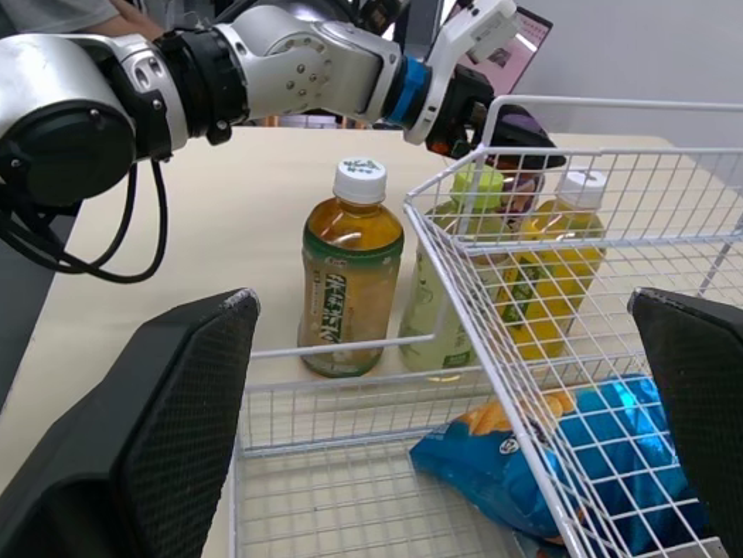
Which is nearer the left edge of the frame, the white cap seen at (361, 177) or the yellow bottle seen at (546, 286)?
=> the white cap
Approaching the yellow bottle seen at (546, 286) to sweep it over to the white cap seen at (361, 177): come at it from the right or left, in camera terms?
=> right
After applying np.flipud to the image, which would appear lower, the white cap seen at (361, 177) or the yellow bottle seen at (546, 286)?
=> the white cap
